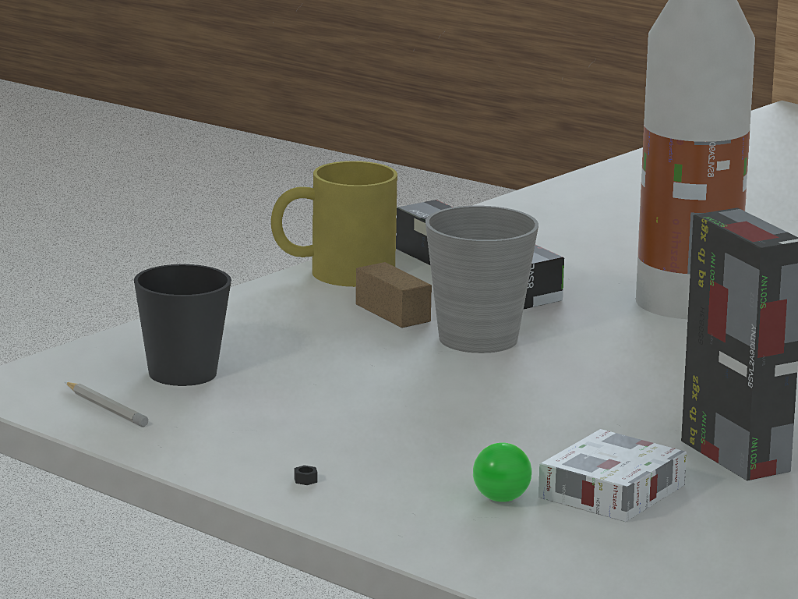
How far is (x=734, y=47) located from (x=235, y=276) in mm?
2855

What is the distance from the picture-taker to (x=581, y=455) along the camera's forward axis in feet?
7.950

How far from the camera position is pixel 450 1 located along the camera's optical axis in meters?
5.956

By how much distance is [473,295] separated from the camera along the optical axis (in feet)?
8.770

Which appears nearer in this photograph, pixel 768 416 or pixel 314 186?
pixel 768 416

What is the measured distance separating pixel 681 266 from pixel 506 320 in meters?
0.173

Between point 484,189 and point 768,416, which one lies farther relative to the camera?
point 484,189

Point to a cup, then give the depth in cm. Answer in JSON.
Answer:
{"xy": [480, 274], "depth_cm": 266.4}

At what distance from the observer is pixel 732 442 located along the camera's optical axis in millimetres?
2464

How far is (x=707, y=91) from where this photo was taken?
271.7 cm

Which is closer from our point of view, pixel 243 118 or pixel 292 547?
pixel 292 547

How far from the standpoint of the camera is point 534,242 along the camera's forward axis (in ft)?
8.807

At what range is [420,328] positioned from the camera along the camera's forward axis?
2.748 meters

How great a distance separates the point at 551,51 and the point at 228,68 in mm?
717

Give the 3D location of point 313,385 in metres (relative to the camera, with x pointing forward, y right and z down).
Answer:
(2.620, -0.067, 0.068)

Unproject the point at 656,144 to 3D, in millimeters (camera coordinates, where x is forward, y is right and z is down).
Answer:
(2751, 213, -128)

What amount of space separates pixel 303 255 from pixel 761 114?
693 mm

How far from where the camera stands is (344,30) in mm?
6101
